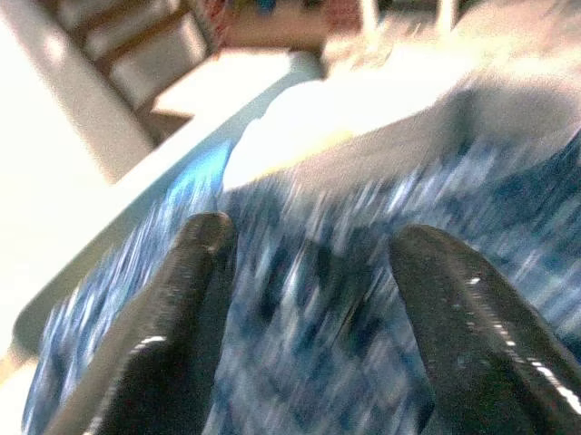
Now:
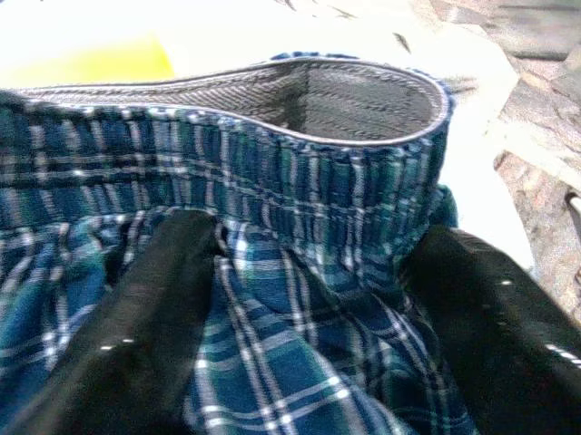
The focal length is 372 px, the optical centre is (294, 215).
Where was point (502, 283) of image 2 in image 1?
on the gripper
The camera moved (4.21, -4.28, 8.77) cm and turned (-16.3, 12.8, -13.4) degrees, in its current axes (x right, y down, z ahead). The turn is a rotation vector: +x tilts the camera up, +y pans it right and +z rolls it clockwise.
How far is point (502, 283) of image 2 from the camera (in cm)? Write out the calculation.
Match in image 1: it moves with the camera, so can't triangulate
Estimated depth ≈ 6.6 cm
